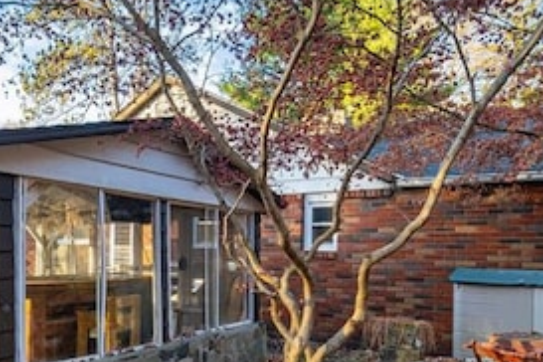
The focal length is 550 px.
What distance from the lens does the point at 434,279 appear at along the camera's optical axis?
922 cm

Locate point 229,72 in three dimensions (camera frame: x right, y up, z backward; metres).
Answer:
(-0.45, 1.03, -5.51)

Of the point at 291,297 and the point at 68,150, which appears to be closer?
the point at 291,297

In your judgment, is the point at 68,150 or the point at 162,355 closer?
the point at 68,150

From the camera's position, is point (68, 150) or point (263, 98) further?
point (263, 98)

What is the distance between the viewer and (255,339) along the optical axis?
7.71 m

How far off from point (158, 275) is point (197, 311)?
108 cm

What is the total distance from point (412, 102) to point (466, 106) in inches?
29.8

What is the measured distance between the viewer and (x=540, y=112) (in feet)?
22.3

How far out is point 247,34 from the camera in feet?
15.7

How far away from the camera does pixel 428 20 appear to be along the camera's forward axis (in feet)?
16.1

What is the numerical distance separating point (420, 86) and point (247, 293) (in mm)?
3587

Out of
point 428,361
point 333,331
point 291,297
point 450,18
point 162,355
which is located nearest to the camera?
point 291,297

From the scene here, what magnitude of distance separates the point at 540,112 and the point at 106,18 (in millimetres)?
4905

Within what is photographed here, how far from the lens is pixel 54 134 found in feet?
14.3

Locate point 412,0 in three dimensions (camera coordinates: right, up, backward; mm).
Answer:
(1049, 1380, -4764)

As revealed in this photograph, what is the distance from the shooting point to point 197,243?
6880mm

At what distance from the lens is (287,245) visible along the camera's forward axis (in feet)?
12.0

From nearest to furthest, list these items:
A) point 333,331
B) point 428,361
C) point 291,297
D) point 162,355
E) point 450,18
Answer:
point 291,297, point 450,18, point 162,355, point 428,361, point 333,331

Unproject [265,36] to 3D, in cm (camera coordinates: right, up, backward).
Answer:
(-9, 115, -469)

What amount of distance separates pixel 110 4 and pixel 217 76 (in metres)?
1.38

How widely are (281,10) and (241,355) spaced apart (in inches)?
183

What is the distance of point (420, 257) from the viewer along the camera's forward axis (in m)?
9.32
